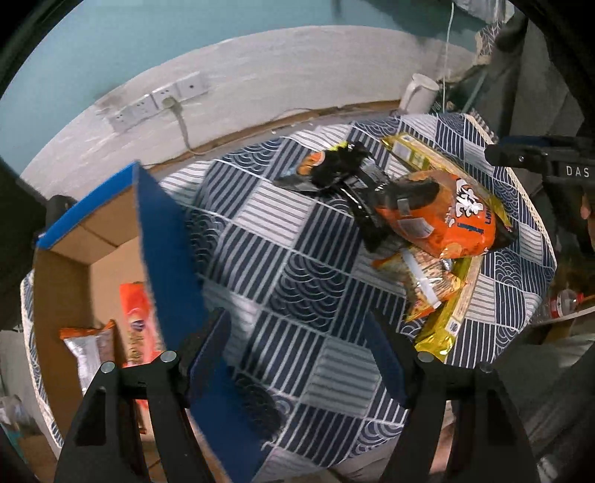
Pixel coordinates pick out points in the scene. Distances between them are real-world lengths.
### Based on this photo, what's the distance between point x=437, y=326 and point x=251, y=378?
20.2 cm.

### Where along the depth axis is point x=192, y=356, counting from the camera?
7.3 cm.

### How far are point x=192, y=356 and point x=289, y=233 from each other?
20.0 cm.

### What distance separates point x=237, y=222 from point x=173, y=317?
13.9 cm.

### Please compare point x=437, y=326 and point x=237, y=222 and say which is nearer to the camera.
Point x=437, y=326.

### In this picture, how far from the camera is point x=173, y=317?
14.6 cm.

